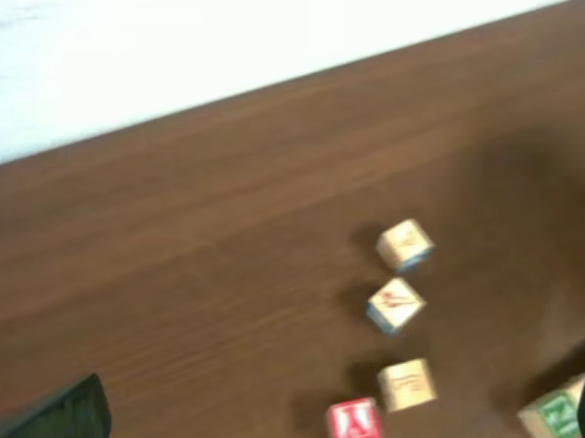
To face the block at <351, 416> head-on, the hand should translate 0.1 inches to the right and 7.9 inches down.
For the fingertips to be even with the block at <351, 416>, the arm must advance 7.0 inches.
